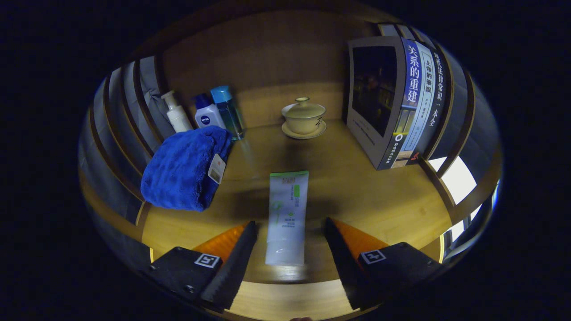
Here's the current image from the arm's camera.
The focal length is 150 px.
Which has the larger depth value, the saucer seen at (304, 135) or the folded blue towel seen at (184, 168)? the saucer
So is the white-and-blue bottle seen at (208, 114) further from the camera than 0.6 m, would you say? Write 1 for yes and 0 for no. 0
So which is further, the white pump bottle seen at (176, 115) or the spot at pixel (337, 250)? the white pump bottle seen at (176, 115)
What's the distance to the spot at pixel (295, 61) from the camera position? 0.220 m
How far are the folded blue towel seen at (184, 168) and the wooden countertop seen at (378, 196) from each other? 0.274 m
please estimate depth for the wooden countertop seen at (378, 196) 0.161 m
